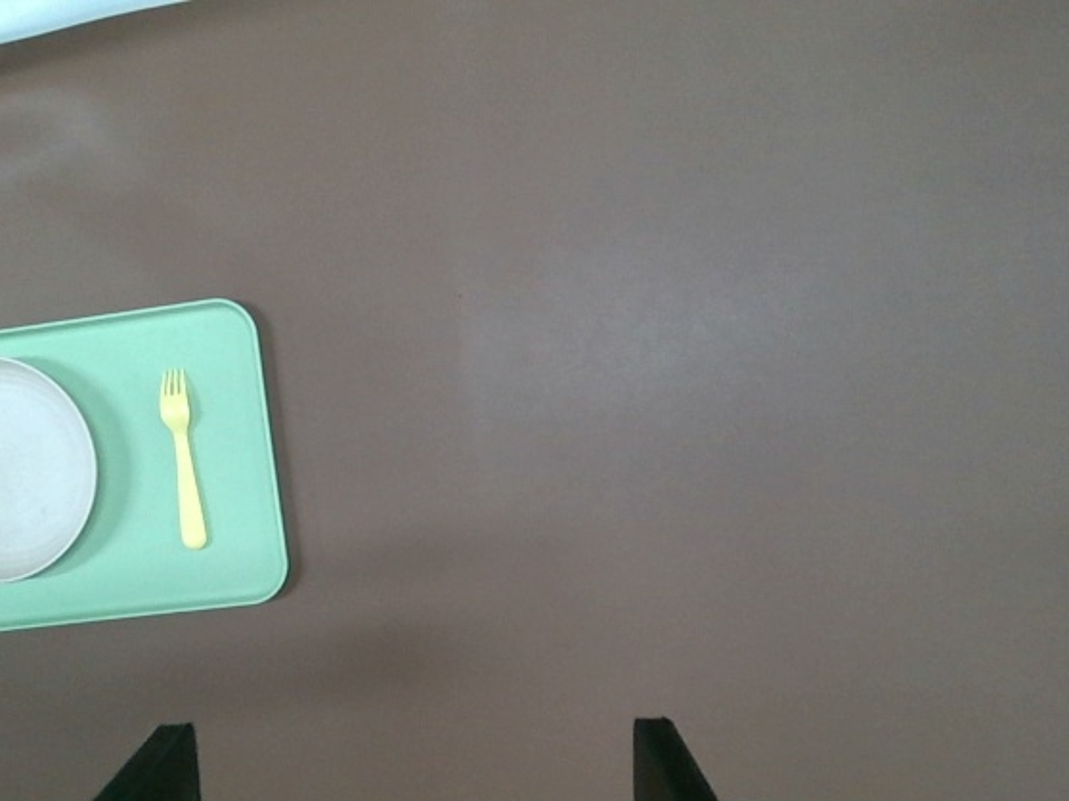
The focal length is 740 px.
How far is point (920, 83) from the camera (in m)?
0.590
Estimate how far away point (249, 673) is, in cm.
66.1
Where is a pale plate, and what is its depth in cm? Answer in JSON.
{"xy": [25, 473], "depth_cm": 65.6}
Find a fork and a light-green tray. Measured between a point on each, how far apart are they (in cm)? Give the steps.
Fork: at (174, 390), depth ~ 64.4 cm
Light-green tray: at (127, 568), depth ~ 65.9 cm
Difference in the image plane ~ 16.5 cm
Depth difference = 65.9 - 64.4 = 1.5 cm
Straight-line distance = sqrt(difference in the image plane**2 + depth difference**2) = sqrt(16.5**2 + 1.5**2) = 16.6 cm
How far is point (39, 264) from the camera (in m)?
0.652
